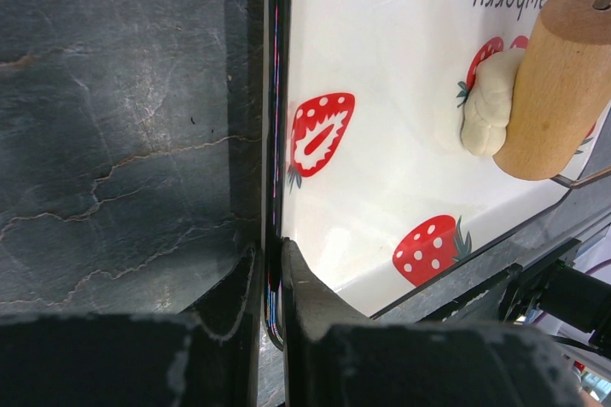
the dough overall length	5.4cm
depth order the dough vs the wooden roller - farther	the dough
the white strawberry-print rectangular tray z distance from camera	19.7cm
